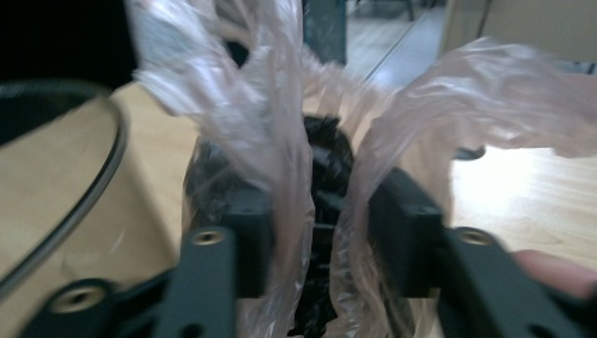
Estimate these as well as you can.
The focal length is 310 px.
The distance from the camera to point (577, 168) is 0.29 m.
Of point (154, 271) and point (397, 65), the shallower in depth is point (154, 271).
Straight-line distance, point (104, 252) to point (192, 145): 0.16 m.
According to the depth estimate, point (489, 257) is 0.06 m from the camera.
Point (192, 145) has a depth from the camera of 0.38 m.
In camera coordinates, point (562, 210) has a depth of 0.25 m.
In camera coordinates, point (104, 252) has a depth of 0.26 m.
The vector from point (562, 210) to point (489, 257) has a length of 0.27 m.
